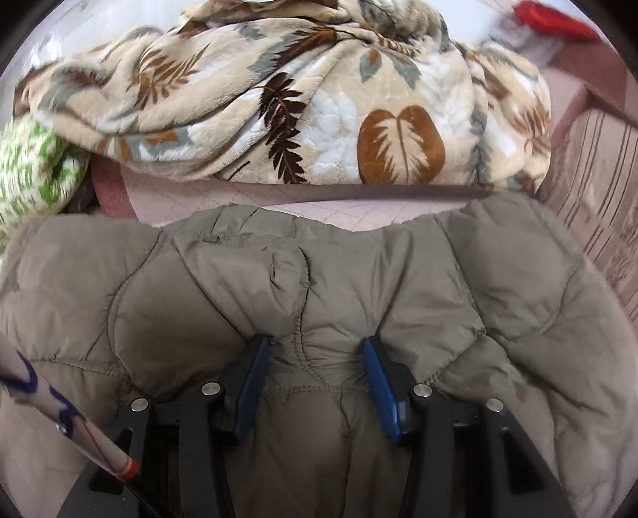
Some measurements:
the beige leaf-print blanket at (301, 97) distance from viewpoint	24.7 cm.
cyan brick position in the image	Not in view.
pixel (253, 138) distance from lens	25.7 cm.
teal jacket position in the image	Not in the image.
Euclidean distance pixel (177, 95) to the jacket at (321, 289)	29.5 cm.
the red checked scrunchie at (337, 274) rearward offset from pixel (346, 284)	Not visible.
